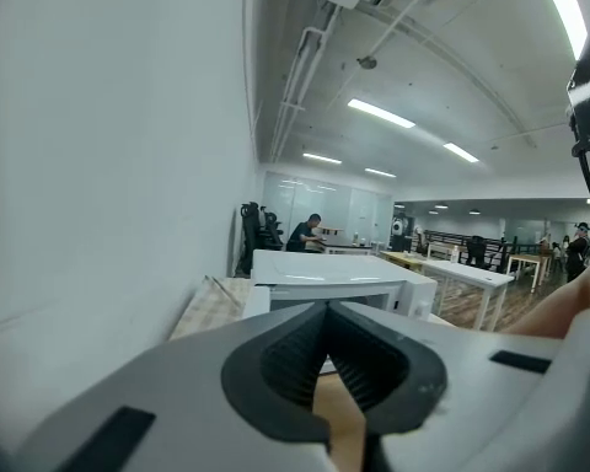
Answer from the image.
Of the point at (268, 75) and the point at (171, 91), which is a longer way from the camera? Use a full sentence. Of the point at (268, 75) and the point at (171, 91), the camera is farther from the point at (268, 75).
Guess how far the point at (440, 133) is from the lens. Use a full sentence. Relative to the camera, the point at (440, 133) sits at a depth of 2.92 m.
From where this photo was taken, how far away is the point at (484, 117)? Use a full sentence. The distance between the lens and the point at (484, 117) is 1.88 m.
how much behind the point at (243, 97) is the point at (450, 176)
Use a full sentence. Along the optical axis, the point at (450, 176) is offset behind the point at (243, 97) by 2.39 m.
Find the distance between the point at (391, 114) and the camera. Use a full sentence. The distance between the camera and the point at (391, 114) comes out to 2.19 m.
